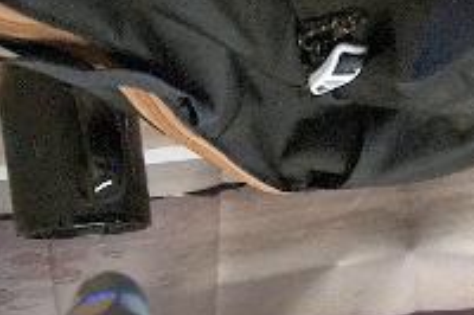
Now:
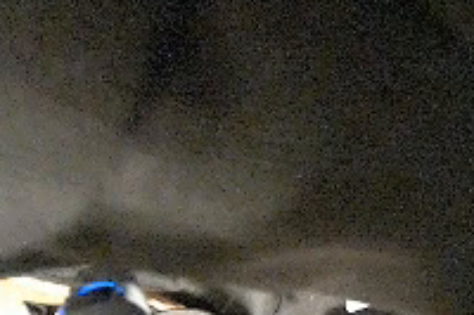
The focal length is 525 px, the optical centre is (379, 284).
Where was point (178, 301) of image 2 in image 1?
[128, 65]
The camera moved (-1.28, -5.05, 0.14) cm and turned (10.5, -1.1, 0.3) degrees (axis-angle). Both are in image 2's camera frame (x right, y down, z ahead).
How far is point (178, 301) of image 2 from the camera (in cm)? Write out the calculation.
Match in image 1: (128, 65)
Lens distortion: small, but non-square pixels can throw off triangulation
Depth ~ 23.8 cm
